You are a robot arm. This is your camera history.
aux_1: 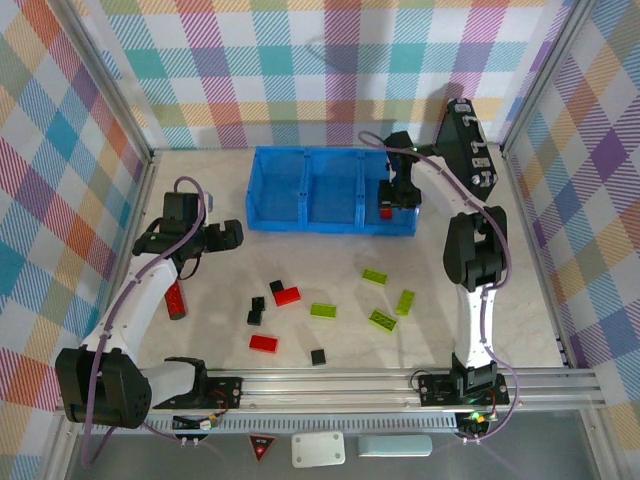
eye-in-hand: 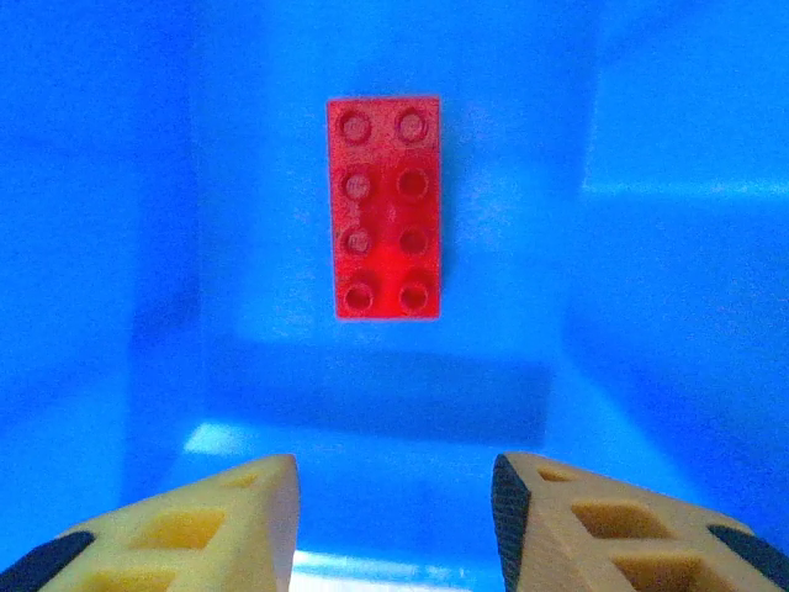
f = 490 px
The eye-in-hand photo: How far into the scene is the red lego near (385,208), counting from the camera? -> about 14.2 centimeters
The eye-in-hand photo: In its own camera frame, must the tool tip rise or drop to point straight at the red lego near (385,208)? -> up
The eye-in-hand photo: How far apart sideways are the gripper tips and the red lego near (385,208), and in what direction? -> 0.3 centimeters left
